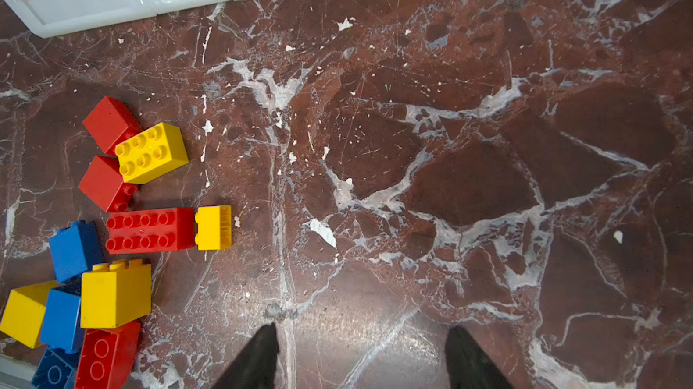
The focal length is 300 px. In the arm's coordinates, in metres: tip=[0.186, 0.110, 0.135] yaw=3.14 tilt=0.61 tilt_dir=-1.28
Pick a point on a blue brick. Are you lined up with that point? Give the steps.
Blue brick: at (54, 379)
Going straight down, the gripper lands at: (390, 262)
Offset right in the image: about -0.271 m
Offset up in the image: about -0.089 m
Image right, in the arm's axes = (cos(yaw), sin(yaw)) = (cos(3.14), sin(3.14)) = (-1.000, 0.002)
Image up, in the arm's axes = (-sin(yaw), cos(yaw)) = (-0.002, -1.000)
Move = offset right * image right + offset up * image up = -0.271 * (-1.000, 0.002) + (-0.089) * (-0.002, -1.000) = (0.271, 0.088) m
New position = tip + move = (0.186, 0.110) + (0.271, 0.088) = (0.457, 0.198) m
Length of the move = sqrt(0.271^2 + 0.088^2) = 0.285 m
Lined up (within 0.02 m)? 0.285 >= 0.02, so no
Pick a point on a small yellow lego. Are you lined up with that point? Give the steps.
Small yellow lego: at (153, 152)
Going straight down, the gripper lands at: (390, 262)
Offset right in the image: about -0.187 m
Offset up in the image: about 0.081 m
Image right, in the arm's axes = (cos(yaw), sin(yaw)) = (cos(3.14), sin(3.14)) = (-1.000, 0.002)
Image up, in the arm's axes = (-sin(yaw), cos(yaw)) = (-0.002, -1.000)
Move = offset right * image right + offset up * image up = -0.187 * (-1.000, 0.002) + 0.081 * (-0.002, -1.000) = (0.187, -0.081) m
New position = tip + move = (0.186, 0.110) + (0.187, -0.081) = (0.373, 0.029) m
Length of the move = sqrt(0.187^2 + (-0.081)^2) = 0.204 m
Lined up (within 0.02 m)? 0.204 >= 0.02, so no
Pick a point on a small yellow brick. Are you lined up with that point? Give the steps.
Small yellow brick: at (212, 216)
Going straight down, the gripper lands at: (390, 262)
Offset right in the image: about -0.138 m
Offset up in the image: about 0.033 m
Image right, in the arm's axes = (cos(yaw), sin(yaw)) = (cos(3.14), sin(3.14)) = (-1.000, 0.002)
Image up, in the arm's axes = (-sin(yaw), cos(yaw)) = (-0.002, -1.000)
Move = offset right * image right + offset up * image up = -0.138 * (-1.000, 0.002) + 0.033 * (-0.002, -1.000) = (0.138, -0.033) m
New position = tip + move = (0.186, 0.110) + (0.138, -0.033) = (0.324, 0.077) m
Length of the move = sqrt(0.138^2 + (-0.033)^2) = 0.142 m
Lined up (within 0.02 m)? 0.142 >= 0.02, so no
